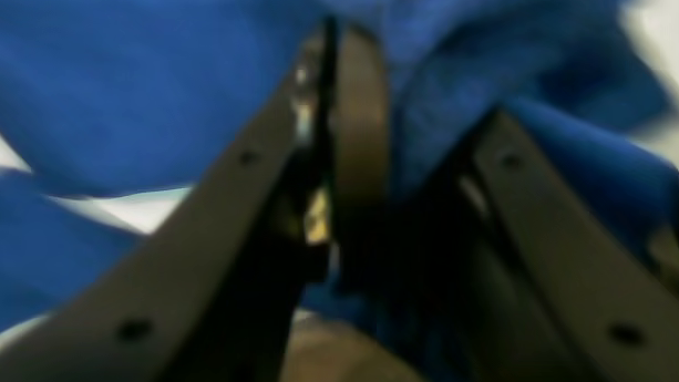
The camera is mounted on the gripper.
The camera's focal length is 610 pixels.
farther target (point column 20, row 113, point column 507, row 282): Point column 20, row 113.
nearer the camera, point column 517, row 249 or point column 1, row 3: Point column 517, row 249.
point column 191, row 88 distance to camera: 25.6 centimeters.
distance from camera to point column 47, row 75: 25.2 centimeters.
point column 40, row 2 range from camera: 25.0 centimeters.
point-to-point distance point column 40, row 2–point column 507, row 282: 24.5 centimeters.
